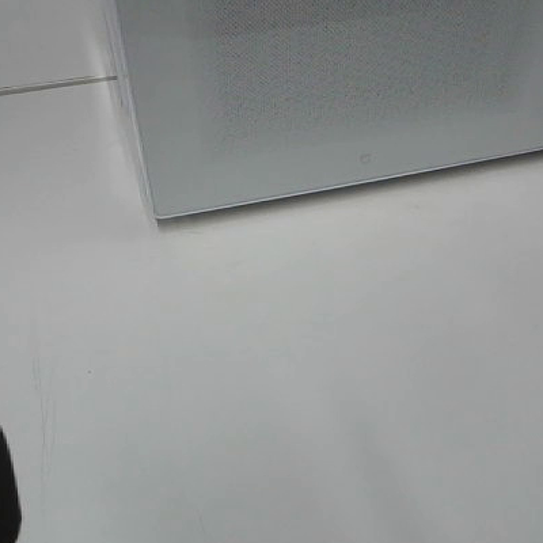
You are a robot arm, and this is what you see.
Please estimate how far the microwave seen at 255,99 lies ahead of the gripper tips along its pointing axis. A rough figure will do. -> 37 centimeters
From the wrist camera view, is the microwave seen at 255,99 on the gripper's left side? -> yes
